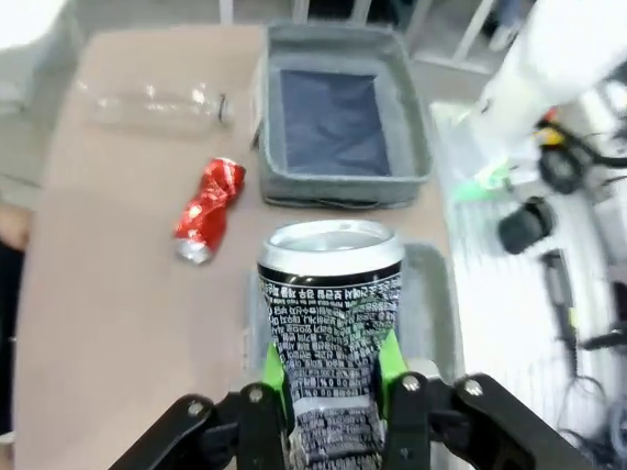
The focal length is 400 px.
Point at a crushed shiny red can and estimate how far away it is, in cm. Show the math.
Pixel: (201, 230)
Edge pixels: (188, 259), (228, 159)
Size in pixels = sqrt((228 - 188)**2 + (259 - 159)**2) = 108 px
Physical size ~ 13.4 cm
Distance = focal length * physical size / size in pixels = 400 * 13.4 / 108 = 49.6 cm
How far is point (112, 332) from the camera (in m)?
0.450
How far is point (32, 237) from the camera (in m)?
0.482
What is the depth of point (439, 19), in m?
2.010
